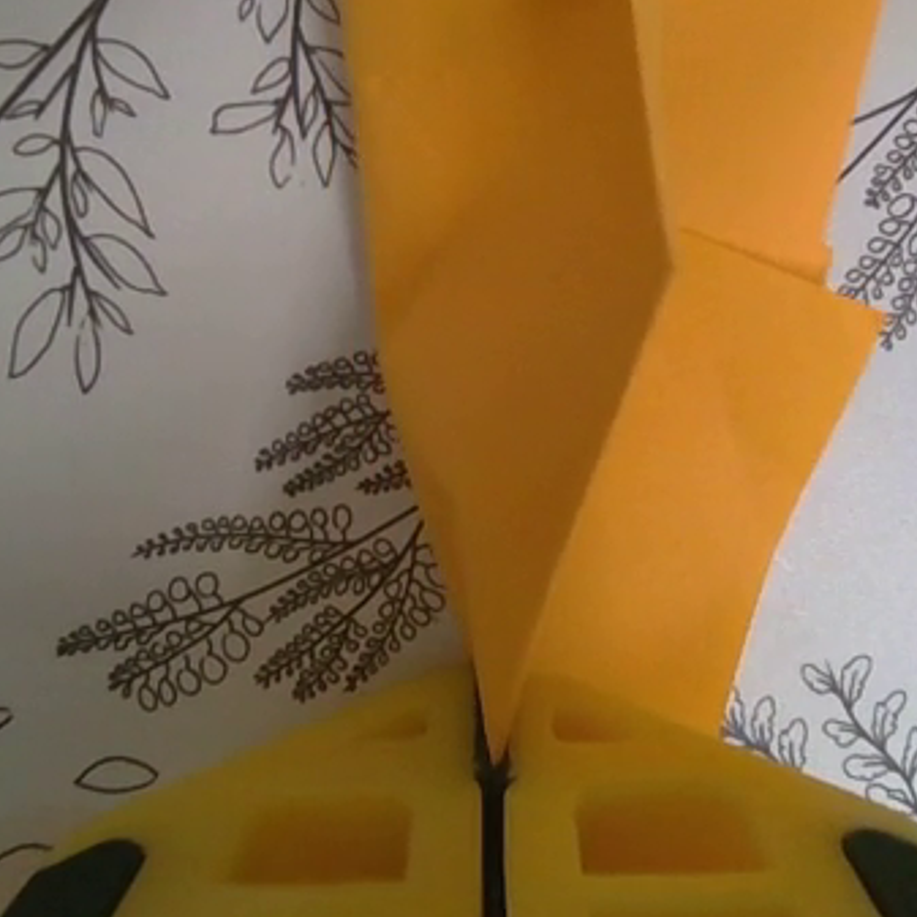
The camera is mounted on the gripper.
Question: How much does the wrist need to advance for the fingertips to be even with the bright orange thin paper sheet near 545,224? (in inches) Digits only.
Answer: 0.8

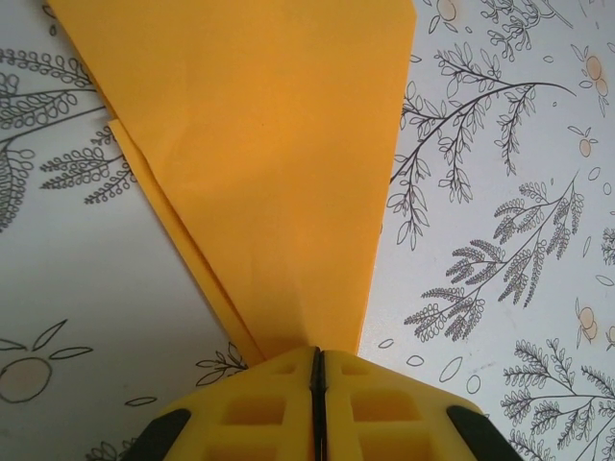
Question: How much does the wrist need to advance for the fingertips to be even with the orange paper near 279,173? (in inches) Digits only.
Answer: 0.9

